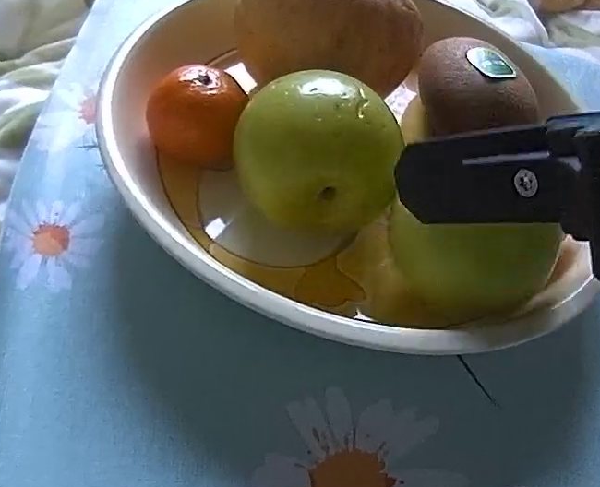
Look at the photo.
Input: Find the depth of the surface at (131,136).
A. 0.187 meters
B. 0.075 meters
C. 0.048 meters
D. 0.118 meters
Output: A. 0.187 meters
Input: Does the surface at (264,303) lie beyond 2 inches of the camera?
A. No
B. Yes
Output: B. Yes
